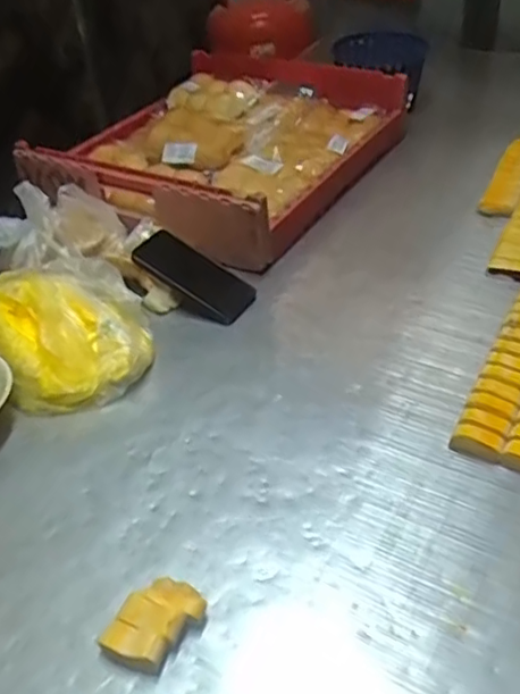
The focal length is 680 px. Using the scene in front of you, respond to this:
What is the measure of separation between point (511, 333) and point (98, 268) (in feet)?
1.683

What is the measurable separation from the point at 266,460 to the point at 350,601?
178mm

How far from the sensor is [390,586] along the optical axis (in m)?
0.603

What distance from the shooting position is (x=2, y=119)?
4.805 ft

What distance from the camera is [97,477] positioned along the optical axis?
2.346 feet

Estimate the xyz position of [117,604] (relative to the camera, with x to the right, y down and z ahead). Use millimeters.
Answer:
(-127, 229, 600)

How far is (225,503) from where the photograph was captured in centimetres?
68.4

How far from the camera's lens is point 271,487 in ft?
2.281

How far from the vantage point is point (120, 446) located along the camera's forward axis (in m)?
0.746

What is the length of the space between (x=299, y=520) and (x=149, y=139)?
29.82 inches

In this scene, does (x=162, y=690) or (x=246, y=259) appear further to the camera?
(x=246, y=259)

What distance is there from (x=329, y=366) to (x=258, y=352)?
93 millimetres

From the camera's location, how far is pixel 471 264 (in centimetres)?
96.4

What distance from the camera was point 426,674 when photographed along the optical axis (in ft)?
1.780

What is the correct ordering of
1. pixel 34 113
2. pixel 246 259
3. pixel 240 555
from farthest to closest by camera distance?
pixel 34 113
pixel 246 259
pixel 240 555

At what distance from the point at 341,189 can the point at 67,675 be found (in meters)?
0.795

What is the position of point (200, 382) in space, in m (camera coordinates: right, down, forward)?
(-0.072, 0.043, 0.825)

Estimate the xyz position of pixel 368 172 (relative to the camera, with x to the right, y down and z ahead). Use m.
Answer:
(0.179, -0.289, 1.138)

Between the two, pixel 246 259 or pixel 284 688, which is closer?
pixel 284 688

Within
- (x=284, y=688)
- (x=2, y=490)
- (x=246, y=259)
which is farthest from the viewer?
(x=246, y=259)

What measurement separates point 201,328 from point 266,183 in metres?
0.318

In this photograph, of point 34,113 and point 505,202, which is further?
point 34,113

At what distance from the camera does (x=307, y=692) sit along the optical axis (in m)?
0.538
